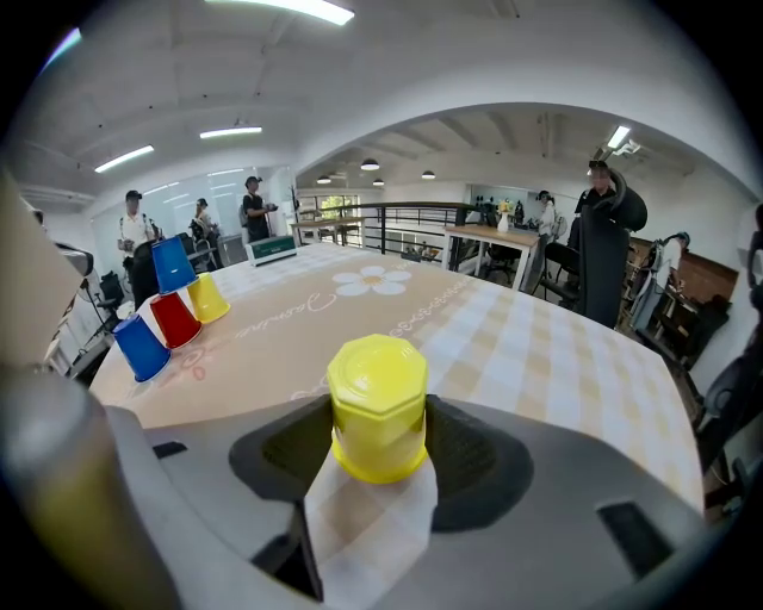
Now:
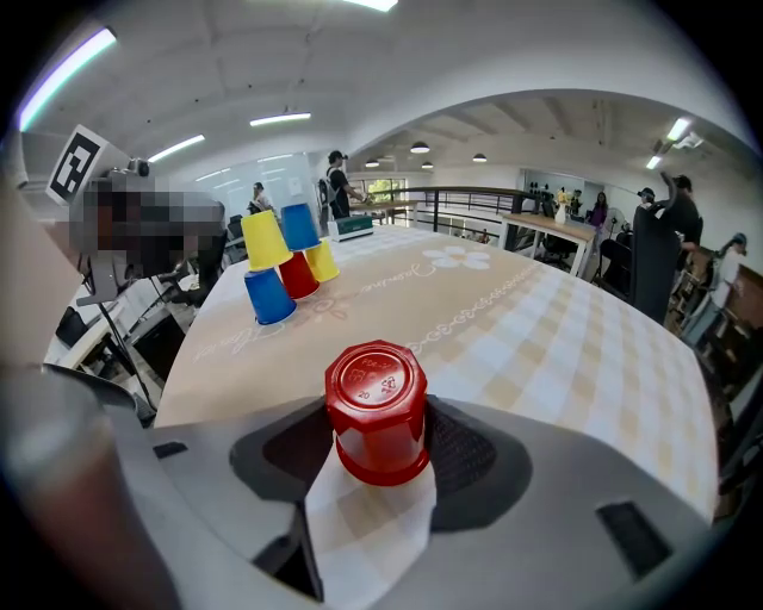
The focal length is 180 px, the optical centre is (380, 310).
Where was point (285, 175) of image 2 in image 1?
[234, 191]
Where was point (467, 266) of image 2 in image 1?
[377, 291]
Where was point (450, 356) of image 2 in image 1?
hidden
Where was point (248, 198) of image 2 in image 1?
[191, 215]
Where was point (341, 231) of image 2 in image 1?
[257, 255]
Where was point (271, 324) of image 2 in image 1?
[147, 379]
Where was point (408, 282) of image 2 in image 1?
[292, 321]
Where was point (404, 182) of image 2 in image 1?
[356, 199]
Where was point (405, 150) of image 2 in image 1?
[357, 167]
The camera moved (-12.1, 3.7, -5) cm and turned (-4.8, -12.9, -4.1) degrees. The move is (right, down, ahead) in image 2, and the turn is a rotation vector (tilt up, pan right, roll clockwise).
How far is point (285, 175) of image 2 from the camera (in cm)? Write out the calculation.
Match in image 1: (234, 191)
Lens distortion: too large to triangulate
Depth ≈ 333.9 cm
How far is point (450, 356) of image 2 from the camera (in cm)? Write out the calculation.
Match in image 1: hidden, so can't triangulate
Depth ≈ 18.1 cm
